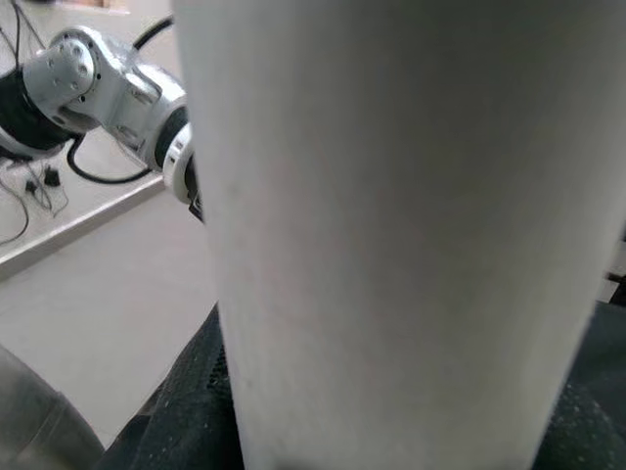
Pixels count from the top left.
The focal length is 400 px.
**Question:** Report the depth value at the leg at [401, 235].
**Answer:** Depth: 5 cm.

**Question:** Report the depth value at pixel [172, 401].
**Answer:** Depth: 6 cm.

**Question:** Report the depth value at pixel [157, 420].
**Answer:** Depth: 6 cm.

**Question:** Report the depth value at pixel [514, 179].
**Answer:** Depth: 4 cm.

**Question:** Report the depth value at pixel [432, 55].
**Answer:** Depth: 4 cm.

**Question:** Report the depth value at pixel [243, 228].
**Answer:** Depth: 5 cm.

